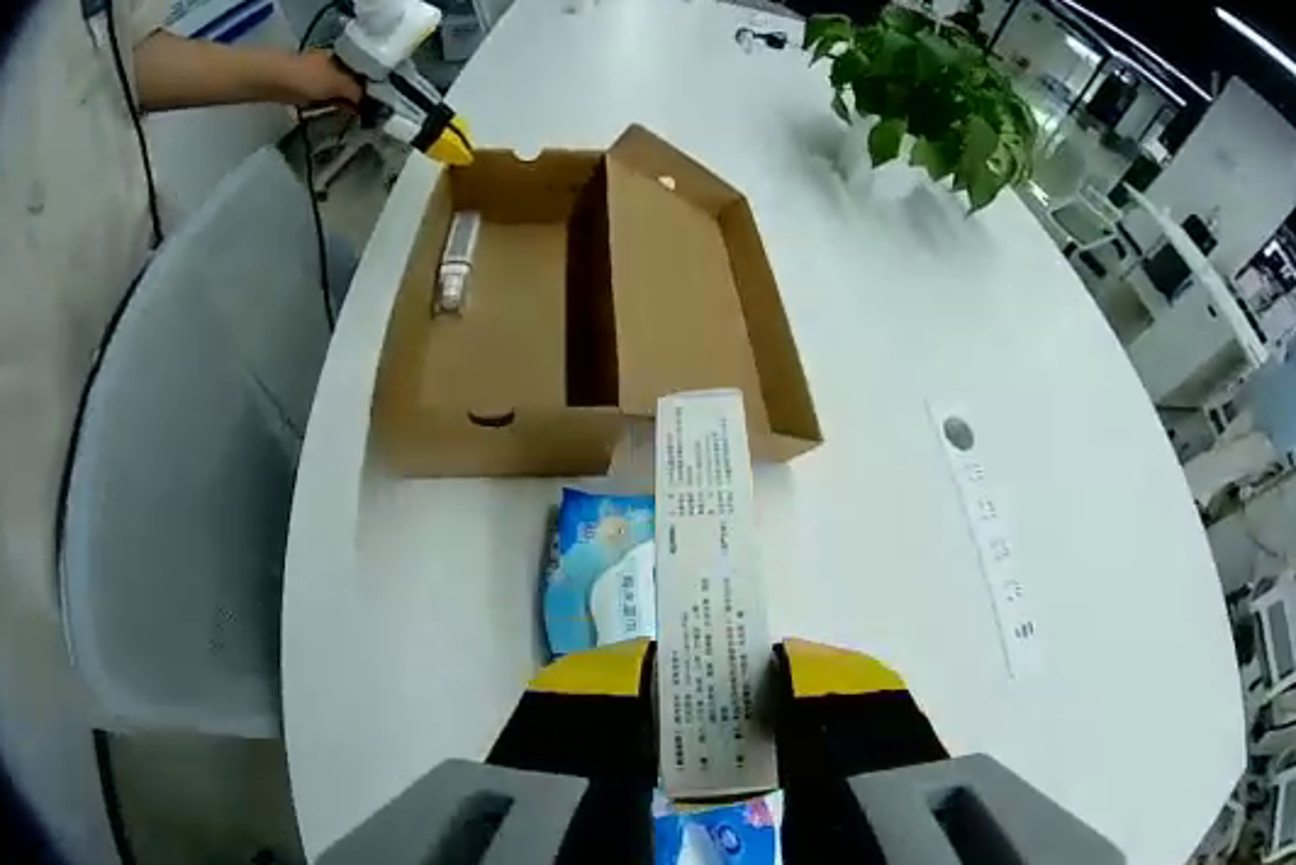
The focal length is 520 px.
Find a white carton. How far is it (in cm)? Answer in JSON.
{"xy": [717, 651], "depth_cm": 10.8}
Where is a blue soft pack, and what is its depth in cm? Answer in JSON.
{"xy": [598, 598], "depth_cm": 27.8}
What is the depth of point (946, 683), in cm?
34.3
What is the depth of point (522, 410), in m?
0.28
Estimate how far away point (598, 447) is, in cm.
32.3
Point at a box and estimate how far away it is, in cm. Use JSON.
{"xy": [624, 291], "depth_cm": 35.0}
